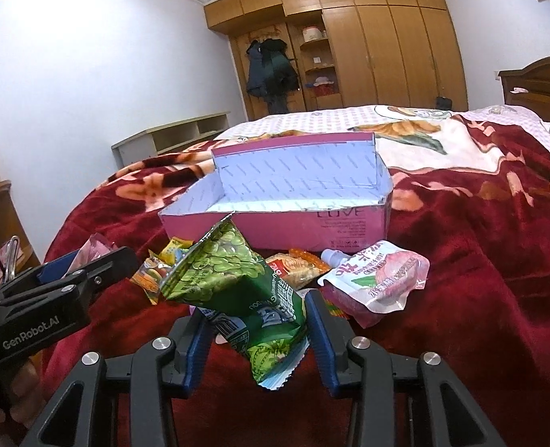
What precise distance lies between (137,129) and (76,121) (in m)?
0.554

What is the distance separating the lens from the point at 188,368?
0.067 metres

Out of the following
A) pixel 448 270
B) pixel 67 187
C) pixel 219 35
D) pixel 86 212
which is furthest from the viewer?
pixel 219 35

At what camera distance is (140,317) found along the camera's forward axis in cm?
21.3

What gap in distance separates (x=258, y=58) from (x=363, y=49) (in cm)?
145.1

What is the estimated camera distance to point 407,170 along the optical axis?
1.400ft

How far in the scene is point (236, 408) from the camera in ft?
0.401

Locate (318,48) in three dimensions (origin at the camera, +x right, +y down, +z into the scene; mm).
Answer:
(610, -2331, 2666)

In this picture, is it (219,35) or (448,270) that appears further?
(219,35)

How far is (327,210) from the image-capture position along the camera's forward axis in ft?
0.729

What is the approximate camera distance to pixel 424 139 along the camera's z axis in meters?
0.577

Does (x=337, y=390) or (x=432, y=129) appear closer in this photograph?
(x=337, y=390)

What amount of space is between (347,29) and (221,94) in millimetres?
1768

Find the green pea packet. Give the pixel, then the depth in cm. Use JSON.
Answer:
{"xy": [242, 296], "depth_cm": 9.2}

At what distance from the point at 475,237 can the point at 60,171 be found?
175.0 cm

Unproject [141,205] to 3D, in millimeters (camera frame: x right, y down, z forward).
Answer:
(-280, -40, 466)

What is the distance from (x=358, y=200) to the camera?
0.332 metres

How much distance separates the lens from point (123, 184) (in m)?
0.469
